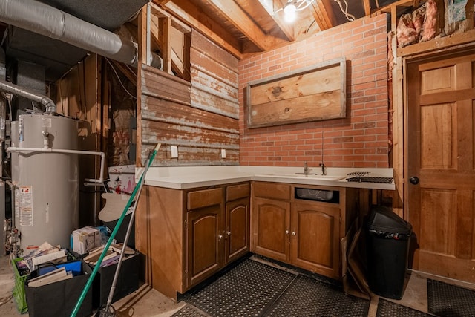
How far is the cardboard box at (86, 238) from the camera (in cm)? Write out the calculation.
Endpoints: (71, 239), (101, 239)
Actual span ≈ 27.6 cm
Span in pixels = 101 - 71 = 30 px
Focal length ≈ 220 px
Depth = focal length × actual span / span in pixels = 220 × 27.6 / 30 = 202.4 cm
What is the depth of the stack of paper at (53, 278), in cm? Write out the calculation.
Endpoints: (28, 286), (71, 271)
Actual span ≈ 30.3 cm
Span in pixels = √((71 - 28)² + (286 - 271)²) = 46 px
Depth = focal length × actual span / span in pixels = 220 × 30.3 / 46 = 144.9 cm
